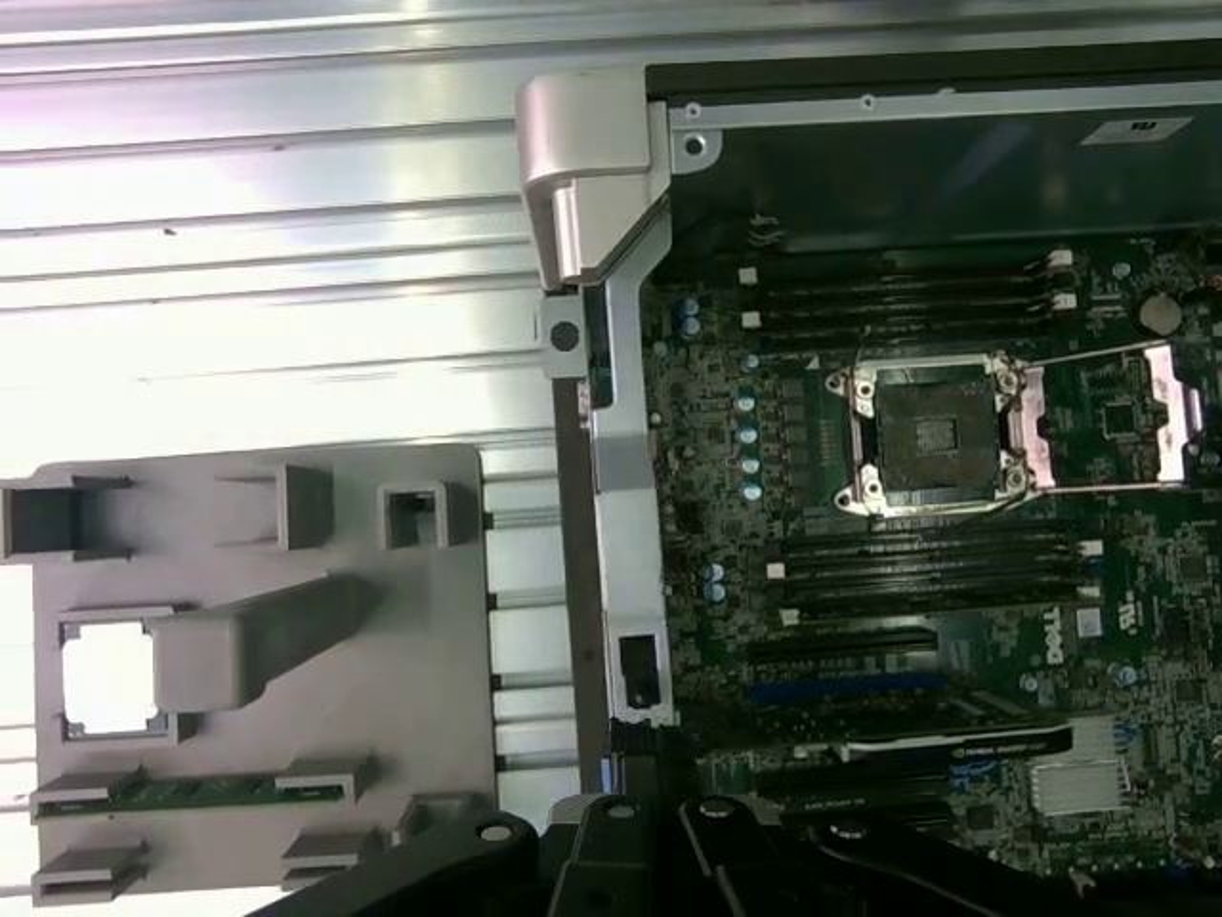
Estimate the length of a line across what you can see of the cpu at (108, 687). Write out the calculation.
Actual span ≈ 5.1 cm
Opposite edges: (103, 623), (113, 733)
Span in the image = sqrt((113 - 103)^2 + (733 - 623)^2) = 110 px
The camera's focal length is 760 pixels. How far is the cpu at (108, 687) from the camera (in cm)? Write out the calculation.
Distance from the camera = focal length * actual span / span in the image = 760 * 5.1 / 110 = 35.2 cm
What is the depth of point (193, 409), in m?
0.37
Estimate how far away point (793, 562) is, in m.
0.35
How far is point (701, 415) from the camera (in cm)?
36.0
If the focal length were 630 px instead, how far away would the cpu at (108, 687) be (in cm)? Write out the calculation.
Distance from the camera = focal length * actual span / span in the image = 630 * 5.1 / 110 = 29.2 cm
